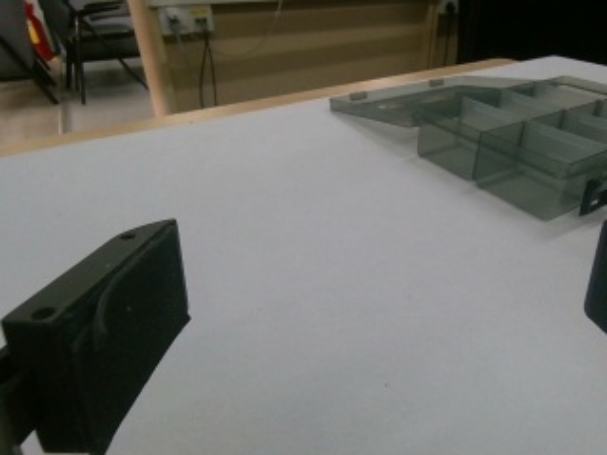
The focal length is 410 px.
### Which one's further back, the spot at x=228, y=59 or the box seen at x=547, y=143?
the spot at x=228, y=59

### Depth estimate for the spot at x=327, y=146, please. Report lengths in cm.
about 37.1 centimetres

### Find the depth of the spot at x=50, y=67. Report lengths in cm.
about 309.1 centimetres

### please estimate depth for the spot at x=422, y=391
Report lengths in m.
about 0.162 metres

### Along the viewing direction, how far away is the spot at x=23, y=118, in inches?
about 99.2 inches

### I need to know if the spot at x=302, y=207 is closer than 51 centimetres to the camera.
yes

